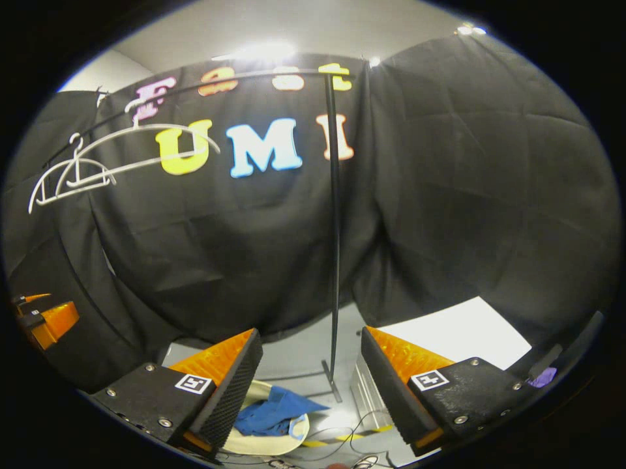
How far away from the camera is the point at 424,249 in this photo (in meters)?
0.863

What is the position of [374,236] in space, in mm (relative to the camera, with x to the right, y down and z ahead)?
(373, 10, 1227)

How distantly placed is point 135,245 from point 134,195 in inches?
11.84

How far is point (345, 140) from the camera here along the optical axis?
1.025 m

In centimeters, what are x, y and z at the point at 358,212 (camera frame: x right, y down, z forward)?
(26.1, -14.7, 117.8)

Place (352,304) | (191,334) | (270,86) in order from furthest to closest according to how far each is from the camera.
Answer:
(352,304) > (191,334) > (270,86)

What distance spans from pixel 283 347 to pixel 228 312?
1.289ft

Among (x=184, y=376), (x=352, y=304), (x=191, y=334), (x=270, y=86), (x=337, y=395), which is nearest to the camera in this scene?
(x=184, y=376)

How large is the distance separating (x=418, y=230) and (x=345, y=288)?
2.290 feet

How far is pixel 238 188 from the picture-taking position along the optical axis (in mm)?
936

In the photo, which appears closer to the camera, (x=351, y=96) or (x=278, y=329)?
(x=351, y=96)

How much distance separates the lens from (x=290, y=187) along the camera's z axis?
100.2cm

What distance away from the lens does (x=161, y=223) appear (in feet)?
2.779

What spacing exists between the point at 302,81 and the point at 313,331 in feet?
5.520

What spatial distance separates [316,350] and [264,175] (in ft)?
3.624

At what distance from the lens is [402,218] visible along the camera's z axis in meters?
0.988

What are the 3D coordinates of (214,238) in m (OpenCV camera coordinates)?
(-0.479, 0.021, 0.937)

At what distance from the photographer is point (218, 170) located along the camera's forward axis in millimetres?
903

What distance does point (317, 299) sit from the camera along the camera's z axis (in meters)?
1.257

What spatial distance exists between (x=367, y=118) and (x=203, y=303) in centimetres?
150.5

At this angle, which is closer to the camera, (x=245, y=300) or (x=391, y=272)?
(x=245, y=300)

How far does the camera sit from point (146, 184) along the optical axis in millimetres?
792

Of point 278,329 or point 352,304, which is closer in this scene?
point 278,329
